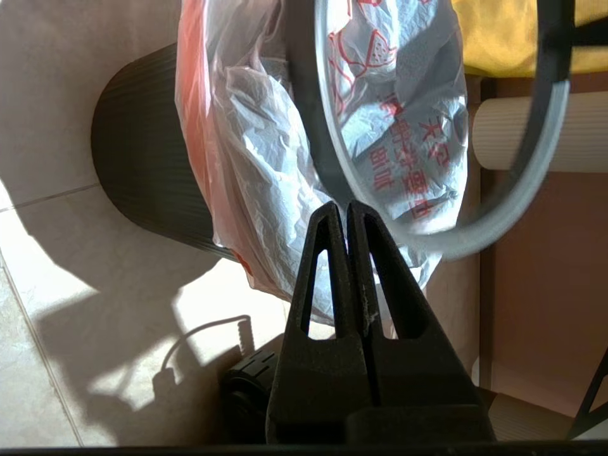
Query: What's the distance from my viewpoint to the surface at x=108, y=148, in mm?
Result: 370 mm
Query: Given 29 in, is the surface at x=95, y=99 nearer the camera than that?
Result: yes
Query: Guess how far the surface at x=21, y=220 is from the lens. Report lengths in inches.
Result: 13.9 in
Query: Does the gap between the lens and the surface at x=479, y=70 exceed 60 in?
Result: no
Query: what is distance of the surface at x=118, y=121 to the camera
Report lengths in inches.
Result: 13.9 in
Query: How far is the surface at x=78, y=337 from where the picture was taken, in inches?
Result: 15.7 in
